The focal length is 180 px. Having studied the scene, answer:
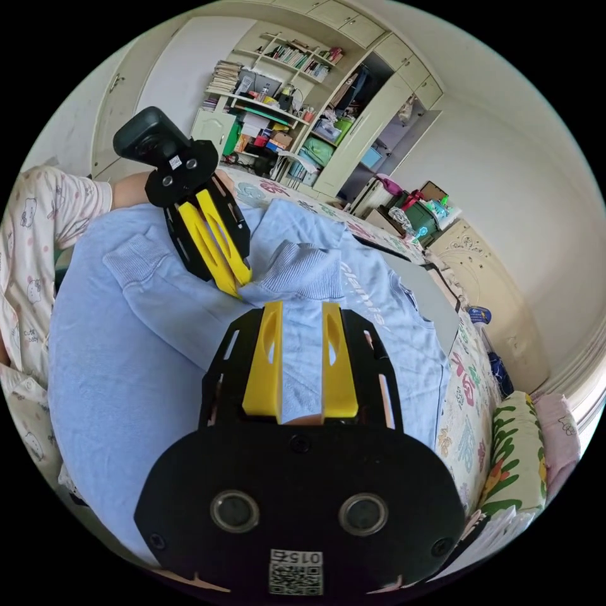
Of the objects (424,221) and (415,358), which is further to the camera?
(424,221)

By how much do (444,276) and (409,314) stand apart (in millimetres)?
1658

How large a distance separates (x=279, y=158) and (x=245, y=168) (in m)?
0.830

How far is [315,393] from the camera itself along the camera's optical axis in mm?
215

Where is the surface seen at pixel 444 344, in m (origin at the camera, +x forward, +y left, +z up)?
(0.567, -0.567, -0.152)

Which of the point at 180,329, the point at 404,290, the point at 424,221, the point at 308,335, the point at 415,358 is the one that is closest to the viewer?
the point at 180,329

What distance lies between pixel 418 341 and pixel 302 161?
2.248 m

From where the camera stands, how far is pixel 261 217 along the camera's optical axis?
0.396m

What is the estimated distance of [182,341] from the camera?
0.566 feet

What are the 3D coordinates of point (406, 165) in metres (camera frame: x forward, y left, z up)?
(2.099, -1.746, 2.362)

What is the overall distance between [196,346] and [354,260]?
495 millimetres

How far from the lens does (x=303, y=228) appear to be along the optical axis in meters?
0.460

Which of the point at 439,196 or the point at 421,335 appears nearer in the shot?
the point at 421,335

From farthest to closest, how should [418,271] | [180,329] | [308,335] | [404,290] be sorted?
[418,271], [404,290], [308,335], [180,329]

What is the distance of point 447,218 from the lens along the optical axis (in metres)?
1.728

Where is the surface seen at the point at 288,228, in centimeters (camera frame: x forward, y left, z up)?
(41.6, 3.4, 19.4)

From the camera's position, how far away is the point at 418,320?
1.661 feet

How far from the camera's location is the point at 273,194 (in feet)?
2.039

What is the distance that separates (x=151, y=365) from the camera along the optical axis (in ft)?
0.470

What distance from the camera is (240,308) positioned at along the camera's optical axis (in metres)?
0.233

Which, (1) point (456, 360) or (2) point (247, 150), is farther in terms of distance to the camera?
(2) point (247, 150)

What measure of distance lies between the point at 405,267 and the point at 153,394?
1.106 metres

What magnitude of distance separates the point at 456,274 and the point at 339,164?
7.819ft
